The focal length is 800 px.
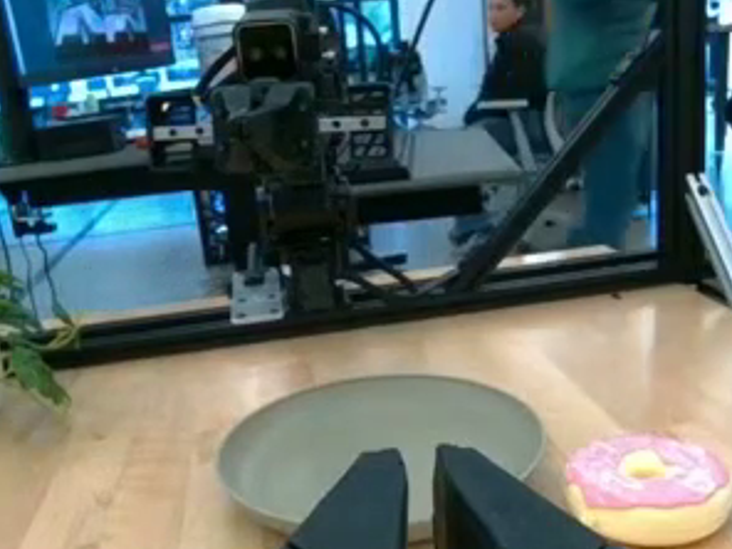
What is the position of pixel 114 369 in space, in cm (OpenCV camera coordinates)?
(-22.1, 8.4, 69.3)

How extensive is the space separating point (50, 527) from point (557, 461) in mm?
304

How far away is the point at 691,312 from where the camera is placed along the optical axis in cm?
69.9

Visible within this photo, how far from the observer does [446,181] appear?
1134 millimetres

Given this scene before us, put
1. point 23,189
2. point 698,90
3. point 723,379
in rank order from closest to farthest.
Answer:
point 723,379 < point 698,90 < point 23,189

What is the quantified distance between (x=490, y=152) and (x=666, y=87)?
57.0 centimetres

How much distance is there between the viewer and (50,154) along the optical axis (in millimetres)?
1144

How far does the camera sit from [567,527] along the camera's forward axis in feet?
0.254

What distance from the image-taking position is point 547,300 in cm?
76.2

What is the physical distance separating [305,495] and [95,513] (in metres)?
0.129

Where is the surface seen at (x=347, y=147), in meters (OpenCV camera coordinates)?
(-0.014, -0.094, 0.603)

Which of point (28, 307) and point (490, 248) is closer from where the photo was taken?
point (28, 307)

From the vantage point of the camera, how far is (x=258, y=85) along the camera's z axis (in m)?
0.578

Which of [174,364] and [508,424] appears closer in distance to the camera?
[508,424]

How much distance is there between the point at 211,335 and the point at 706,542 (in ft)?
1.503

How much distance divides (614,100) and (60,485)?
554 mm

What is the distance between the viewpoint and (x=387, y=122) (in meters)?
0.607

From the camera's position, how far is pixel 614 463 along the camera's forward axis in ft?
1.403

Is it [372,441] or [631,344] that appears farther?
[631,344]

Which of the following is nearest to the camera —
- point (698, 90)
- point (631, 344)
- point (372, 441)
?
point (372, 441)

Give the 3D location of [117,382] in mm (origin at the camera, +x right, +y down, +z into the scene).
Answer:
(-211, 91, 667)

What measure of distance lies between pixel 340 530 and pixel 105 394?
0.612 meters

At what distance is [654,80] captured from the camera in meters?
0.726
